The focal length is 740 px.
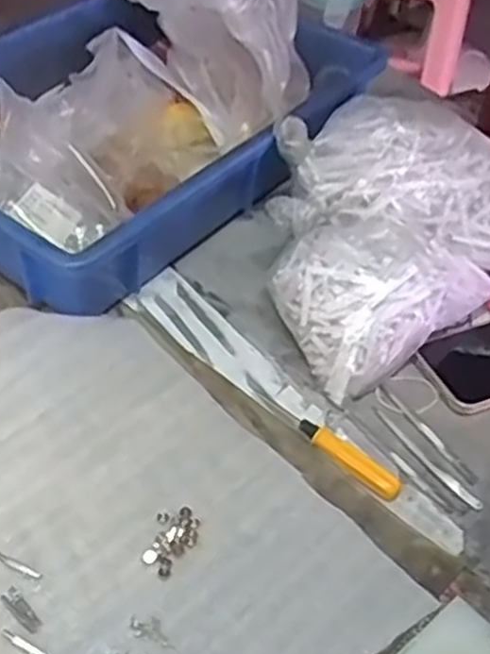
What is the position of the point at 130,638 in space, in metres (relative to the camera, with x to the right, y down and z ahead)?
(-0.067, 0.183, 0.407)

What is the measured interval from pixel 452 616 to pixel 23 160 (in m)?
0.463

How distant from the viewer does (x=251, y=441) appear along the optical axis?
52.1cm

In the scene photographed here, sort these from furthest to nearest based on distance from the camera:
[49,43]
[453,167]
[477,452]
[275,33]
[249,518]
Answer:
[49,43] → [275,33] → [453,167] → [477,452] → [249,518]

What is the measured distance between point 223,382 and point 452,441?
6.87 inches

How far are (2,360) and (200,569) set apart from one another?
0.712ft

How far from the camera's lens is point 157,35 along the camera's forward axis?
0.818 m

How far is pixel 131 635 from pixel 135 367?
0.692 feet

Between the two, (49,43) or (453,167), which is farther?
(49,43)

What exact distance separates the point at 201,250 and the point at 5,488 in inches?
11.69

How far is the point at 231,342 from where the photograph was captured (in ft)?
1.971

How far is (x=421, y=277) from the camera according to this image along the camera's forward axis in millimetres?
558

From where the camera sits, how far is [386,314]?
55.1 centimetres

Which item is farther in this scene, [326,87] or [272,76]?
[326,87]

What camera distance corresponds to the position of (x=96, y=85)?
0.763 m

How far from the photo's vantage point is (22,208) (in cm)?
59.1

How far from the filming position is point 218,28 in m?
0.707

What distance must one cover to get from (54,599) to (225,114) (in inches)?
19.57

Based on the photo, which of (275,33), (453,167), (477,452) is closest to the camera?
(477,452)

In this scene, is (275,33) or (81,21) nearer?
(275,33)

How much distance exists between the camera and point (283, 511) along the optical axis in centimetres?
47.8

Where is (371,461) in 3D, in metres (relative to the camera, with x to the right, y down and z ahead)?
(0.087, 0.094, 0.505)

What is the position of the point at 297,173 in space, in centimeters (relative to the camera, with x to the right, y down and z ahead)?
(4.3, -12.3, 65.4)
